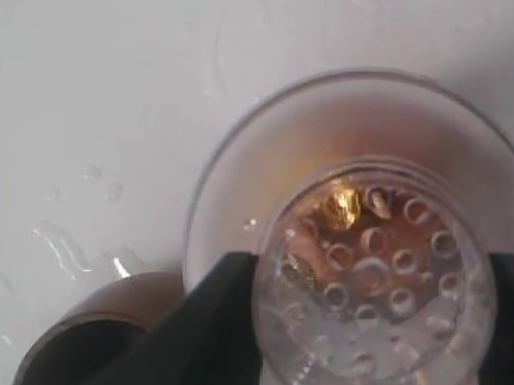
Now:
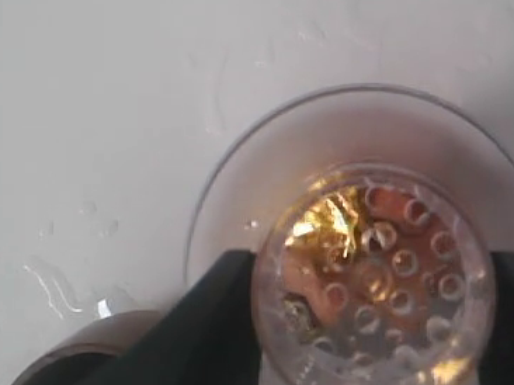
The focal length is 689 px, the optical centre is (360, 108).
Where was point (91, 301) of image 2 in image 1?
[102, 261]
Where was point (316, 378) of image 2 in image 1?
moved
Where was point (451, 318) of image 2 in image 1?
moved
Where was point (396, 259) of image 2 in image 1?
moved
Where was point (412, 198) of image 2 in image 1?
moved
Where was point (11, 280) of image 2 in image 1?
[23, 244]
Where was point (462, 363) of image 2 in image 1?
moved
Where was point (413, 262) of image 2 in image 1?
moved
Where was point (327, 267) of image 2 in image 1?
moved
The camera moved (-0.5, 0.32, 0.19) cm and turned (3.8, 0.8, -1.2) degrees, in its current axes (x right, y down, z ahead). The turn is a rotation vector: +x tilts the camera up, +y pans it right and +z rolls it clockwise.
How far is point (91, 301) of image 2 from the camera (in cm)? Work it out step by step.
In image 1: (102, 261)
Lens distortion: small
Corrected for the turn = (102, 261) rotated by (-3.8, -0.8, 1.2) degrees = (83, 305)
Parallax in x = 83 - 91 = -8 px, too small to triangulate
Depth by eye ≈ 28.1 cm
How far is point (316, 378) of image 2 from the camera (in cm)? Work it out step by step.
In image 1: it moved, so can't triangulate
Depth by eye ≈ 10.6 cm
